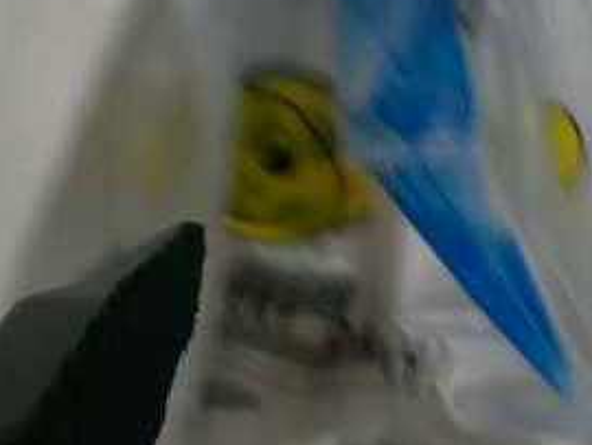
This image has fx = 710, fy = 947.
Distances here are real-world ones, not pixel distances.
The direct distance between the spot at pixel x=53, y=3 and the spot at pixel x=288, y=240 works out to five inches.
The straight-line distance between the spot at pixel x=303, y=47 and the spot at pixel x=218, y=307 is four inches.
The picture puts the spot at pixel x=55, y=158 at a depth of fourteen inches.
